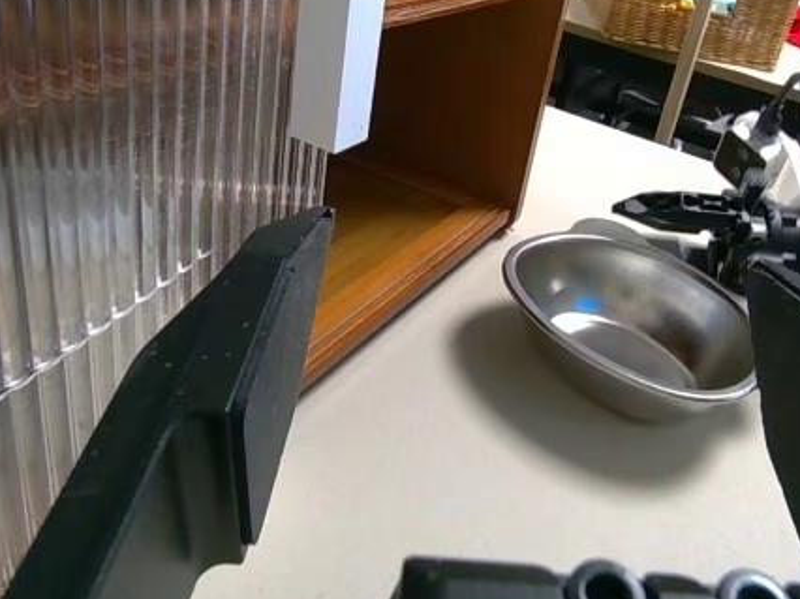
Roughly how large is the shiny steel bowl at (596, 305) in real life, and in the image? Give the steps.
Real size ~ 13.8 cm
Opposite edges: (509, 252), (745, 395)
Size in the image = sqrt((745 - 509)**2 + (395 - 252)**2) = 276 px
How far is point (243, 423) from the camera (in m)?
0.069
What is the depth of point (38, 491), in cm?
19.4
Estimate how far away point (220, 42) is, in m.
0.198
